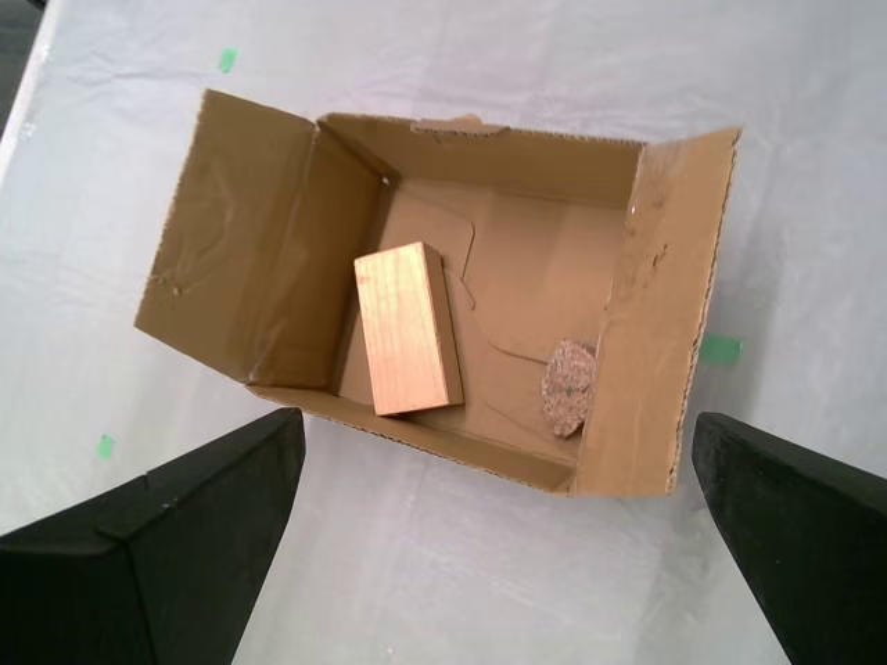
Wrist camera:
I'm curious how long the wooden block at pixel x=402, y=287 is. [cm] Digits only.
11.9

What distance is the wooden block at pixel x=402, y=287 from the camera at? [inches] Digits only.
15.5

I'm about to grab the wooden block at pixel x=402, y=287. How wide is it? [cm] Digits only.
6.5

